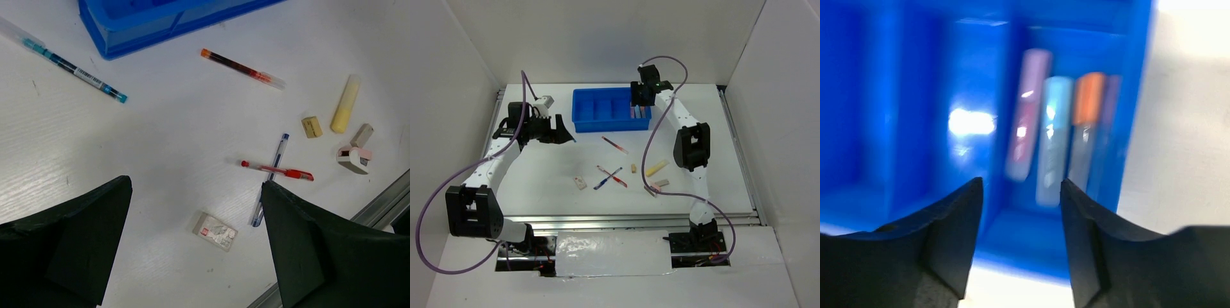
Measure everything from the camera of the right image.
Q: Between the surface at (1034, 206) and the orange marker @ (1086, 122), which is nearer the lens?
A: orange marker @ (1086, 122)
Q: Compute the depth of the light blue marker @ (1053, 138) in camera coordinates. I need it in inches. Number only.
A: 9
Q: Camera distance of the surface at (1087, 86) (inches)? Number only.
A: 8
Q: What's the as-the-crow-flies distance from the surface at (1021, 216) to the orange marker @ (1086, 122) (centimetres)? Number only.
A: 11
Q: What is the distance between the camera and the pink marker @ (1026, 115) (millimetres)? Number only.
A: 218
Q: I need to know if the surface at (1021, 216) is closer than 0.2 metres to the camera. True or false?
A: False
